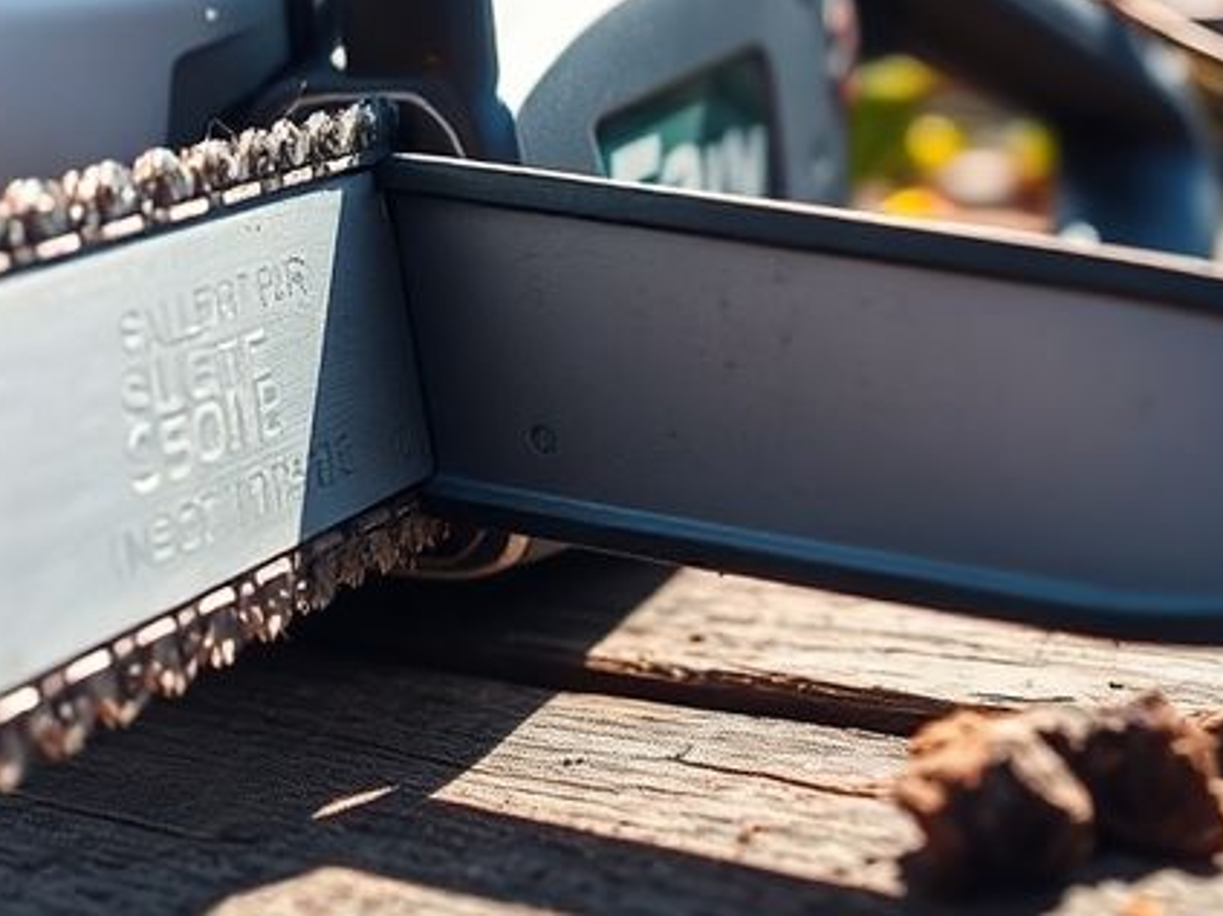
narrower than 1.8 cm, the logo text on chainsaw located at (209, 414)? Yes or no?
No.
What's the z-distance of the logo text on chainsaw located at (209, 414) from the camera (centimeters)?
Approx. 37.9 cm.
